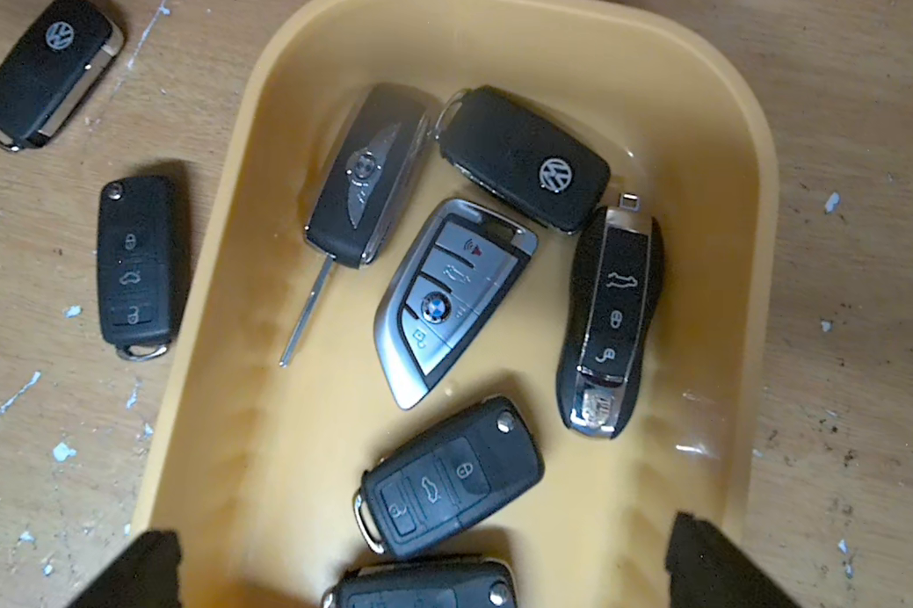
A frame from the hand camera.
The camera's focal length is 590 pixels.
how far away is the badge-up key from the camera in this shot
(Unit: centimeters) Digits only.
25.4

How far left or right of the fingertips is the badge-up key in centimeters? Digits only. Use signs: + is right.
-15.8

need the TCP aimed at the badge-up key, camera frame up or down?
up

